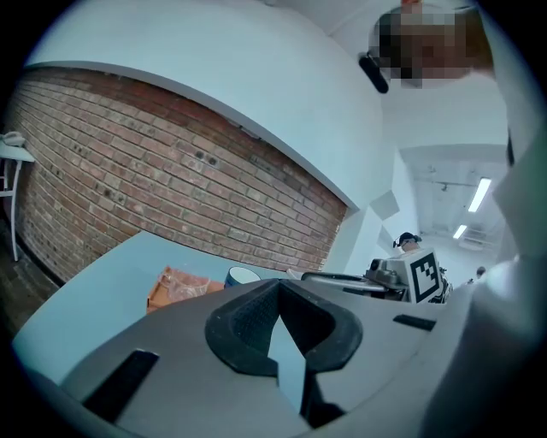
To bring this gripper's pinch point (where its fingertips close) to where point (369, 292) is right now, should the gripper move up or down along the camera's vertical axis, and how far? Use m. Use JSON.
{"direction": "down", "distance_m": 0.039}

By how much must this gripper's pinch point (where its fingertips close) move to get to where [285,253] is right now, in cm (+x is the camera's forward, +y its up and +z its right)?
(72.3, -18.1, 5.6)

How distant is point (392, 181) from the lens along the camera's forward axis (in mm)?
778

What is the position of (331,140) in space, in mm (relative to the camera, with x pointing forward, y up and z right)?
(687, 474, 336)

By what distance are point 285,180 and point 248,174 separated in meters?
0.222

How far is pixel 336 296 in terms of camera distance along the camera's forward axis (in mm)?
72

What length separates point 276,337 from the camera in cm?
28.1

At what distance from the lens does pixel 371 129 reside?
902 millimetres

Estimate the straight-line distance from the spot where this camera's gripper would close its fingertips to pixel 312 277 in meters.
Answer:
0.076

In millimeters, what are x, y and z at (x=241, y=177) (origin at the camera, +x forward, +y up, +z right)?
(634, 209, -178)

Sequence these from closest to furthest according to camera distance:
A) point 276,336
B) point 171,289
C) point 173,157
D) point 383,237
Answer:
1. point 171,289
2. point 276,336
3. point 173,157
4. point 383,237

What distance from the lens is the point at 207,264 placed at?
1.674 feet

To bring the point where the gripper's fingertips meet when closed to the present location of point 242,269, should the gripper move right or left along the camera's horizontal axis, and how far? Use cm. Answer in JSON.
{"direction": "left", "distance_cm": 8.8}

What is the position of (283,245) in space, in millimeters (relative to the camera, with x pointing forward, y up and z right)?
(812, -172, 46)

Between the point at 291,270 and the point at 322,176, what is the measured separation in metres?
0.646

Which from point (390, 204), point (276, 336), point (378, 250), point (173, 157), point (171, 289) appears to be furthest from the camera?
point (378, 250)

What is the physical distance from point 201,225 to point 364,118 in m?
1.496

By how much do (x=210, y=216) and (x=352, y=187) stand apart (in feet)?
3.035

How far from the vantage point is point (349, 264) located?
2.914 feet

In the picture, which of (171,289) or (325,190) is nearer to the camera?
(171,289)

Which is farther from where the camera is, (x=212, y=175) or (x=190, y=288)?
(x=212, y=175)

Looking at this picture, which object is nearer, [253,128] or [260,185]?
[253,128]

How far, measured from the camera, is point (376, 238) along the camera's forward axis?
1047mm

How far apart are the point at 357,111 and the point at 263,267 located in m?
1.421

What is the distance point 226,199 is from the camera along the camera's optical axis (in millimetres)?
619

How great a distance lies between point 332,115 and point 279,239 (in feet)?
2.873

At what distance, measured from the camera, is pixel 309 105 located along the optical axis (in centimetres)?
58.8
